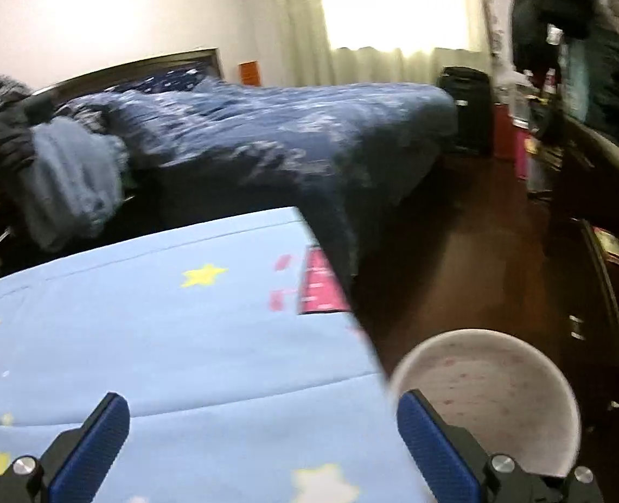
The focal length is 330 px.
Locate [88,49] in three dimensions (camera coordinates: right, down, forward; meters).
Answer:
(-1.527, -1.593, 1.734)

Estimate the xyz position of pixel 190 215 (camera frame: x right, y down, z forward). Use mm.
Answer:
(-313, -103, 850)

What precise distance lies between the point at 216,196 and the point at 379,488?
72.3 cm

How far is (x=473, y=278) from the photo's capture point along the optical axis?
3.703 ft

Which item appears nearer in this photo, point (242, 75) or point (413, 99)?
point (413, 99)

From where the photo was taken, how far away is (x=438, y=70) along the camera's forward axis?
2.502 metres

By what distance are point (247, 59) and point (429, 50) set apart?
1.811 m

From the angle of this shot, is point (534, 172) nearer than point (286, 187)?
No

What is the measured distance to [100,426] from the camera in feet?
0.243

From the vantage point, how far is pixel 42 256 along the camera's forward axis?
0.709 meters

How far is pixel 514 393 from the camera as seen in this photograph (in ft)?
1.111

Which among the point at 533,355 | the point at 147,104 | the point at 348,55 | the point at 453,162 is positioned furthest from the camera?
the point at 348,55

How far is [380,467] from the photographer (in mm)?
159

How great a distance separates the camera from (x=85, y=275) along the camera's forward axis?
0.375m

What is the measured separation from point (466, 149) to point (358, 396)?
2759 mm

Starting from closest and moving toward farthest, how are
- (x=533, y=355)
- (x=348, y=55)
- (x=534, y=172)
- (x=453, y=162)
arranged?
(x=533, y=355) → (x=534, y=172) → (x=453, y=162) → (x=348, y=55)

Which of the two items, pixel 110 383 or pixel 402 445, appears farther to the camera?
pixel 110 383

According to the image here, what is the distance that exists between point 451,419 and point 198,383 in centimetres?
38.6

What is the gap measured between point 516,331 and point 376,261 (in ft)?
1.882

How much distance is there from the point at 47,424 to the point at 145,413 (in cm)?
9.5

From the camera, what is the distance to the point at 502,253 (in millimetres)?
1255

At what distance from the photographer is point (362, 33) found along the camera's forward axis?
2670 mm

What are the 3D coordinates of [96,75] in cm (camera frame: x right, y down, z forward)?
(-144.5, -135.1, 180.0)
